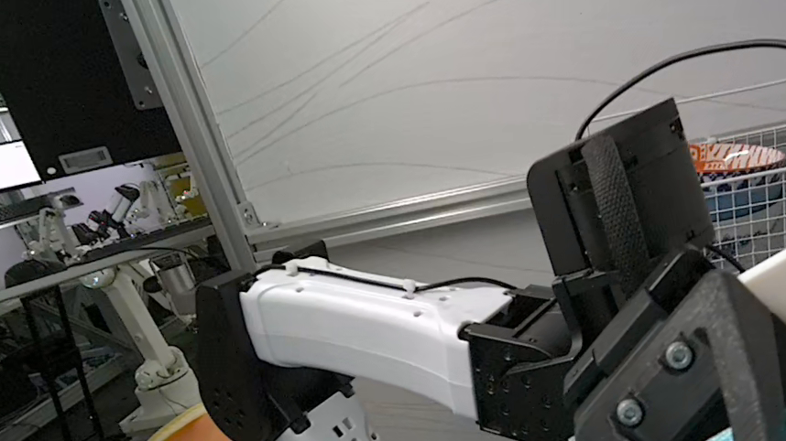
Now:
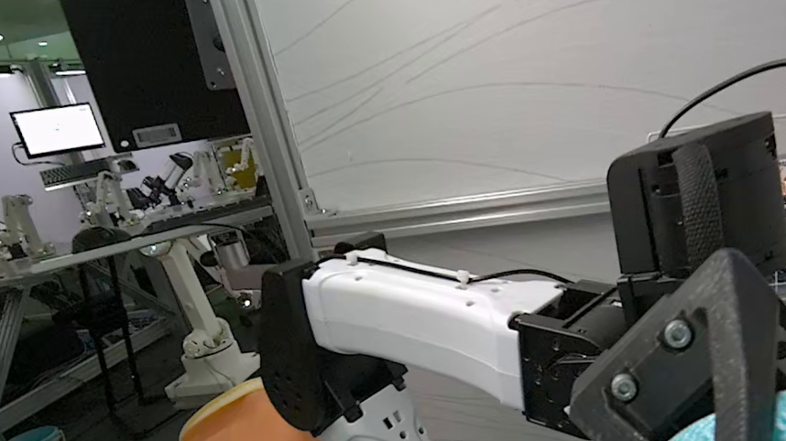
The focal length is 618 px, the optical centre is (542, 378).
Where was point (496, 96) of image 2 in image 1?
[423, 100]
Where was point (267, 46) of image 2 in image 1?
[192, 58]
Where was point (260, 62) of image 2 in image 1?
[185, 74]
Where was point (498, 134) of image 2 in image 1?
[428, 137]
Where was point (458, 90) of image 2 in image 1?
[386, 95]
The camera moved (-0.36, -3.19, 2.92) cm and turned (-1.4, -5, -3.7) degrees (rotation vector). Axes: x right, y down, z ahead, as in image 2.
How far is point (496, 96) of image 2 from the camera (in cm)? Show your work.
In image 1: (423, 100)
Lens distortion: small, but non-square pixels can throw off triangulation
Estimated depth ≈ 66.8 cm
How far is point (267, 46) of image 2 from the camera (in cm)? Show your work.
In image 1: (192, 58)
Lens distortion: small, but non-square pixels can throw off triangulation
Estimated depth ≈ 72.2 cm
